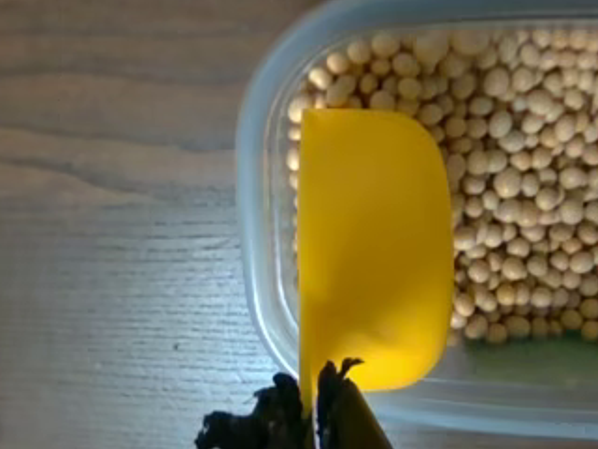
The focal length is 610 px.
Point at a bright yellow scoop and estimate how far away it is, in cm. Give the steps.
Location: (374, 199)
Edges: (375, 111), (375, 388)
Size in pixels = 388 - 111 = 277 px
True size ≈ 5.3 cm
Distance = focal length · true size / size in pixels = 610 · 5.3 / 277 = 11.7 cm
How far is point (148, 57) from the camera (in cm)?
22.3
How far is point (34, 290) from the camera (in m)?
0.264
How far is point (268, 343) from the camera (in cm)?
17.0
